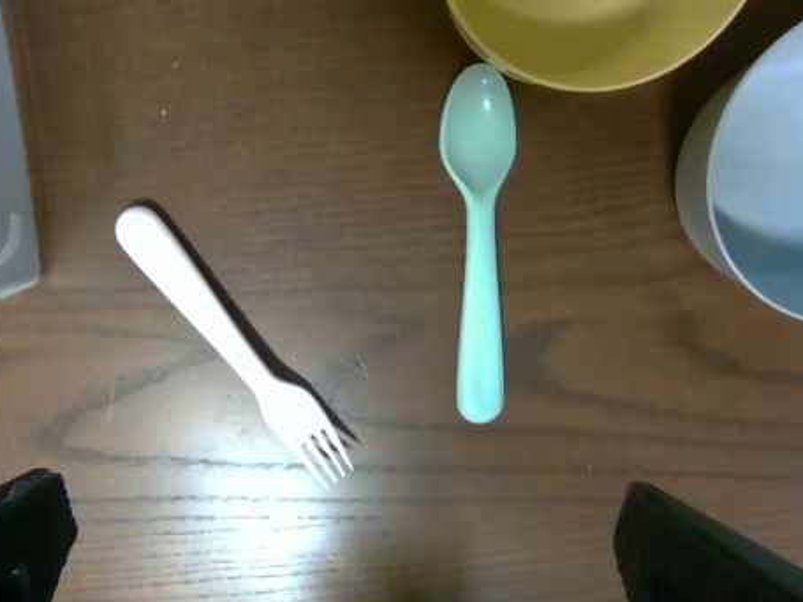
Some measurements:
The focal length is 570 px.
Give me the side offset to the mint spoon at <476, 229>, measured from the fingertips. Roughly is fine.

right by 6 centimetres

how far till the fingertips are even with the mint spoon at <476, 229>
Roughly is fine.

18 centimetres

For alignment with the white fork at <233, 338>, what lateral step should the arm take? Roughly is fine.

left by 5 centimetres

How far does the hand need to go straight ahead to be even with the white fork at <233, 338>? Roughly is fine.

17 centimetres

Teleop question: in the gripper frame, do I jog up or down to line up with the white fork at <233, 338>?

down

